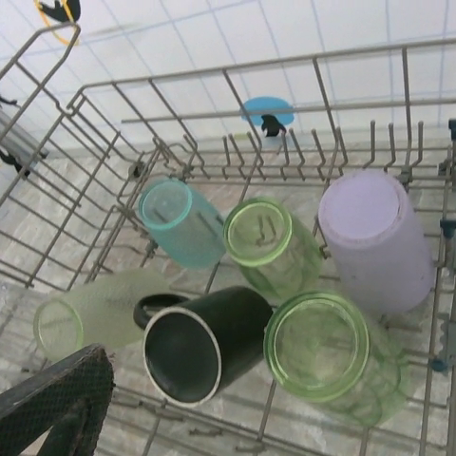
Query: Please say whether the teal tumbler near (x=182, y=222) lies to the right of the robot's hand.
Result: No.
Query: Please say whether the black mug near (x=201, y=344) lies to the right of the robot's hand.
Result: No.
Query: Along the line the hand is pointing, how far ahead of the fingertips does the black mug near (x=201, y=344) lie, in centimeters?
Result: Approximately 14.8 centimeters.
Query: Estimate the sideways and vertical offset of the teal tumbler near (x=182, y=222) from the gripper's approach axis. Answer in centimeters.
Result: Left by 10.0 centimeters, down by 7.7 centimeters.
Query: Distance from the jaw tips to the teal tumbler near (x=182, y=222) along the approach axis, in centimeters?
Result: Approximately 24.9 centimeters.
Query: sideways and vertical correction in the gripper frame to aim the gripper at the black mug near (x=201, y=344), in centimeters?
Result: Left by 6.7 centimeters, down by 13.3 centimeters.
